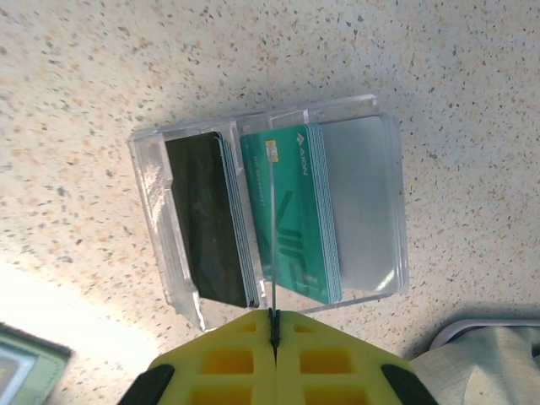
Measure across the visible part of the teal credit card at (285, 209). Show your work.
Physical size ≈ 8.4 cm
Opposite edges: (273, 131), (299, 293)
Size in the image = sqrt((299 - 273)^2 + (293 - 131)^2) = 164 px
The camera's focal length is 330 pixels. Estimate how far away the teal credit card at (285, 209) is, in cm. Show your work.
Depth = focal length * physical size / size in the image = 330 * 8.4 / 164 = 16.9 cm
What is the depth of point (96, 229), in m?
0.186
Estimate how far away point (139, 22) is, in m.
0.176
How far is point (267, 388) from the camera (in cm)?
5.6
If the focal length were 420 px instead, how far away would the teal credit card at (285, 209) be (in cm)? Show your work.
Depth = focal length * physical size / size in the image = 420 * 8.4 / 164 = 21.5 cm
